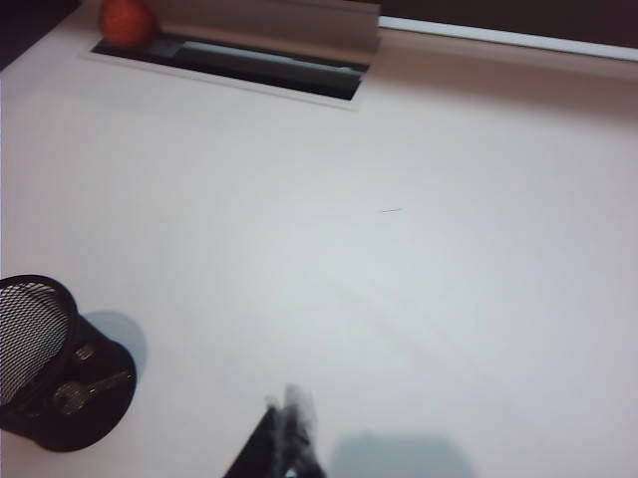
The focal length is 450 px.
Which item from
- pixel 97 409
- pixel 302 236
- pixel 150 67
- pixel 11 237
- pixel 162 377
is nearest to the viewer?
pixel 97 409

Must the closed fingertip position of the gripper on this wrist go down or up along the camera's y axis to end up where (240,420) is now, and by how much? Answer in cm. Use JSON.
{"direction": "down", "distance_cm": 9.3}

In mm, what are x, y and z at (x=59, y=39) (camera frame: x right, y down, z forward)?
(-377, -282, 646)

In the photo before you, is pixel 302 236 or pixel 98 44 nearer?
pixel 302 236

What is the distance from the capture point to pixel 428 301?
0.364 metres

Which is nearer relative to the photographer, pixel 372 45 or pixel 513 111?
pixel 513 111

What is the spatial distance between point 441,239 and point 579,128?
198 millimetres

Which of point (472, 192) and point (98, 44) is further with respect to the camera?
point (98, 44)

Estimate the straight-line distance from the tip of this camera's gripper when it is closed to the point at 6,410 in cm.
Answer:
22.9

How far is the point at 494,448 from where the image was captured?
0.300m

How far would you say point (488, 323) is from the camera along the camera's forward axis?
1.148ft

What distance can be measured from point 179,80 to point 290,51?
143mm

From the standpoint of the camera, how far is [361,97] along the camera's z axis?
514 mm

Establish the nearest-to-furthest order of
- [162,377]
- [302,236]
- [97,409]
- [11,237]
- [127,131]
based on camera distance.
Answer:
[97,409] → [162,377] → [302,236] → [11,237] → [127,131]

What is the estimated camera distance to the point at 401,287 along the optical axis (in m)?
0.373

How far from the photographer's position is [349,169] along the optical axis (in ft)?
1.485

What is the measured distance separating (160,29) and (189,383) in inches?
19.88

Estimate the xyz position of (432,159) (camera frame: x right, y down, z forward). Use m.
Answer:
(0.107, -0.077, 0.451)

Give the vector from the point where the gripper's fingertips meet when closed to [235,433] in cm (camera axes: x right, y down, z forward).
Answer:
(-5.3, 10.0, 22.3)

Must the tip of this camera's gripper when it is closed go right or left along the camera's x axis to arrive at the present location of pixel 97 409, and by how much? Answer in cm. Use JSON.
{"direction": "left", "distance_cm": 14.4}

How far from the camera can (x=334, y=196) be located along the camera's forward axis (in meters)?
0.435

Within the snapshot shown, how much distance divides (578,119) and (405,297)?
0.274 metres

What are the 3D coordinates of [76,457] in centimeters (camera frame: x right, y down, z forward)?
(-17.4, 15.4, 31.8)

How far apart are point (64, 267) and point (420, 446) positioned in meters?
0.340

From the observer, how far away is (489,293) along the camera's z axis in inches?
14.31

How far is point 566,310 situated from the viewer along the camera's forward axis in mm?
350

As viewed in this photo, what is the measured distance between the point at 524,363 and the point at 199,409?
9.37 inches
